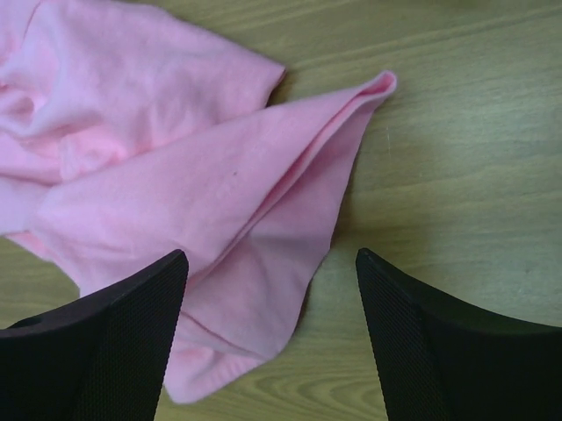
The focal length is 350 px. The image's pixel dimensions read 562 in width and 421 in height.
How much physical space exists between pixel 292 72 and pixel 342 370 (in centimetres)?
17.6

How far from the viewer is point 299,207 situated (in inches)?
7.11

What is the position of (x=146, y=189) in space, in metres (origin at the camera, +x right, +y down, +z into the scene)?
(-0.071, -0.012, 0.177)

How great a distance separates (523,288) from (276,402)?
0.532ft

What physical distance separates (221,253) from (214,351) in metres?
0.08

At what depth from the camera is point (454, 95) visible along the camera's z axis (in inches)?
6.49

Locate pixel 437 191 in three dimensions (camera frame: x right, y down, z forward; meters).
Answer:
(0.078, -0.010, 0.174)

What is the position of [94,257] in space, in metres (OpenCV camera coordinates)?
(-0.102, 0.024, 0.184)

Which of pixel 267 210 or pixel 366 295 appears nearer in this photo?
pixel 366 295

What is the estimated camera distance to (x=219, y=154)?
0.17 metres

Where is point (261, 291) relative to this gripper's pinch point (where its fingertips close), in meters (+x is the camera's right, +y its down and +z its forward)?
(-0.007, 0.026, 0.050)

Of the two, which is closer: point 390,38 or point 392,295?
point 392,295

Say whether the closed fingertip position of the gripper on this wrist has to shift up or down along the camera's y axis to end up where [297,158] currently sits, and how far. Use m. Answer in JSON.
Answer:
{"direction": "up", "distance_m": 0.046}

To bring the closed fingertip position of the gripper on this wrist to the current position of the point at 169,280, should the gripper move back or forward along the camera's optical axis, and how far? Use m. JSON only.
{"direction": "back", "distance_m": 0.021}

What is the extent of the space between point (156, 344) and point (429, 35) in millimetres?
179

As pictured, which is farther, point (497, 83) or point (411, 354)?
point (497, 83)

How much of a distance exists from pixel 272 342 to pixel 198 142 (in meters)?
0.12

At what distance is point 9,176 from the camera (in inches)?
10.66

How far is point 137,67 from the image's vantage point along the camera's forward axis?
17.1 cm

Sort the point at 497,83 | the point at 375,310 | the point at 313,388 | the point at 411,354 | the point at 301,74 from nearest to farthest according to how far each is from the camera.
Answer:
the point at 411,354, the point at 375,310, the point at 497,83, the point at 301,74, the point at 313,388

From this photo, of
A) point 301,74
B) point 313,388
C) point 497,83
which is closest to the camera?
point 497,83

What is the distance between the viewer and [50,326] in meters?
0.07

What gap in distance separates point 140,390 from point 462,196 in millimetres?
161

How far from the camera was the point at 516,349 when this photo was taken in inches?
1.85

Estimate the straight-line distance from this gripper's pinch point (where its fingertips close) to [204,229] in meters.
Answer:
0.04

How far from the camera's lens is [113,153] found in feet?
0.65

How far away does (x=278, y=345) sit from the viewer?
20.3 cm
